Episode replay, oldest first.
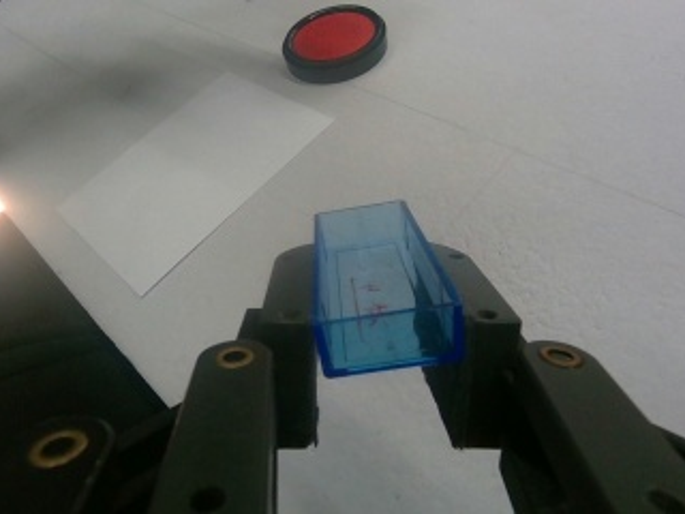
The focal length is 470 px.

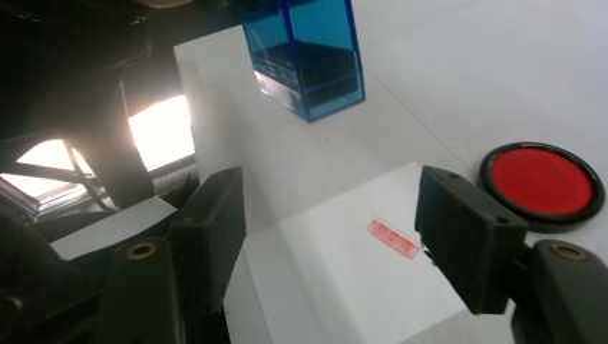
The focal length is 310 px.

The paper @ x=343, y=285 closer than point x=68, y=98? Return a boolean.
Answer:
true
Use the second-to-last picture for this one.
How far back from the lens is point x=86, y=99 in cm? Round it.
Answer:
34cm
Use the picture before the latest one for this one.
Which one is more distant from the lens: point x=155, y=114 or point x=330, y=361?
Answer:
point x=155, y=114
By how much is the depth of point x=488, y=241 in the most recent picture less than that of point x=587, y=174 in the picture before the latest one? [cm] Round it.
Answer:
15cm
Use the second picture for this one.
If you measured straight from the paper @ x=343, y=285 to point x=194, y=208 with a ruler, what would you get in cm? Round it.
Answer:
14cm
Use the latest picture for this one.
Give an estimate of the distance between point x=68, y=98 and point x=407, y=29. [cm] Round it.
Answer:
39cm
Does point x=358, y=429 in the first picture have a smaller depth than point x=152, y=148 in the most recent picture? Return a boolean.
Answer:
true
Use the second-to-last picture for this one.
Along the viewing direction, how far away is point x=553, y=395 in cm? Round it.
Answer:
6cm
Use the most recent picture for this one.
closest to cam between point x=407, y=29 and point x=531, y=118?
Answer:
point x=531, y=118
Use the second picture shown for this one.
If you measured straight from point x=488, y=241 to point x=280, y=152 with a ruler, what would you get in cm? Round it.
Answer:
22cm
